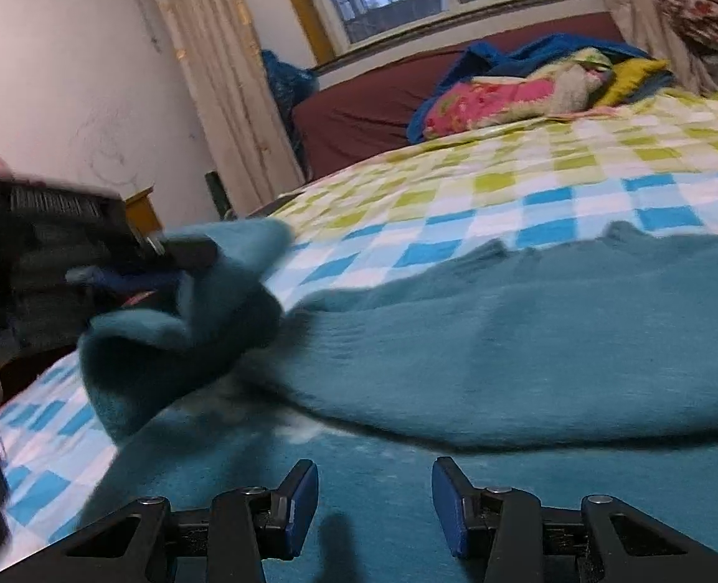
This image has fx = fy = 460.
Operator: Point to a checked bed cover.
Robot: (562, 190)
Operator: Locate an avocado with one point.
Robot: not in this picture
